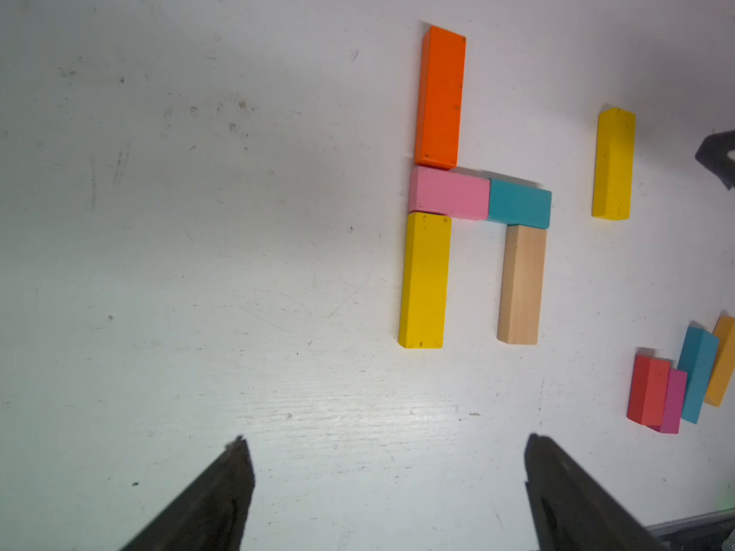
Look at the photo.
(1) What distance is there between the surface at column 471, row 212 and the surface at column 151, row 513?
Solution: About 26.9 cm, straight-line.
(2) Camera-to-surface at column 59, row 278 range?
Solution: Its depth is about 19.3 cm.
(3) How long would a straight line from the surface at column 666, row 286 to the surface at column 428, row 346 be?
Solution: It comes to 27.3 cm.
